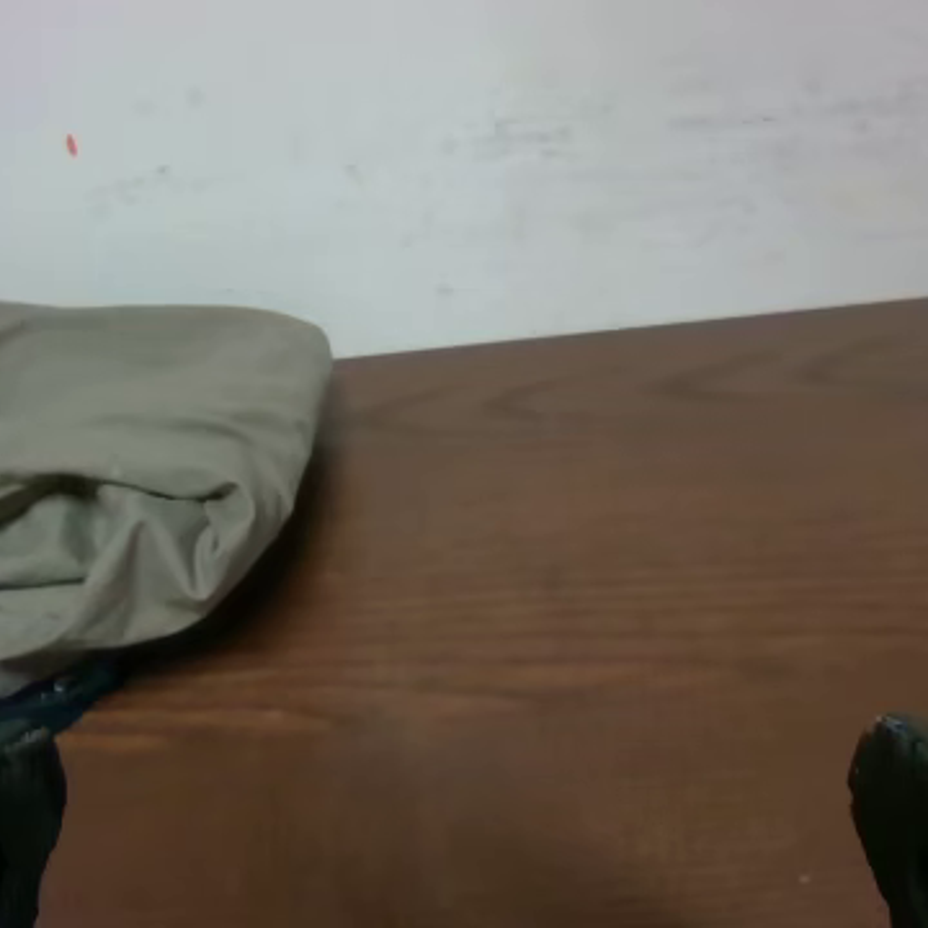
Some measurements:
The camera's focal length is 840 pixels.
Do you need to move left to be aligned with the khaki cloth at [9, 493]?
yes

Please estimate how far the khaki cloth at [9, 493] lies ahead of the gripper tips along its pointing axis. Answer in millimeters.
192

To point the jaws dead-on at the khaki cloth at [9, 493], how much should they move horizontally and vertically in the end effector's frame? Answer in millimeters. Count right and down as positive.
[-162, 68]

